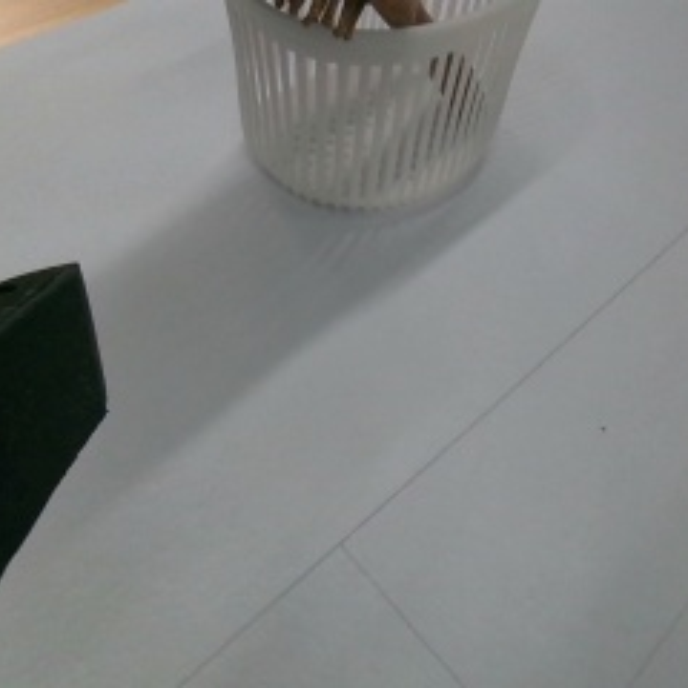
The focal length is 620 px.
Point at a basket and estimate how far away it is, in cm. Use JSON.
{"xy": [385, 107], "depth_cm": 22.7}
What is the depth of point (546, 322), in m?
0.263
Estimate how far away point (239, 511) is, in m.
0.209
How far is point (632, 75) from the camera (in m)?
0.360
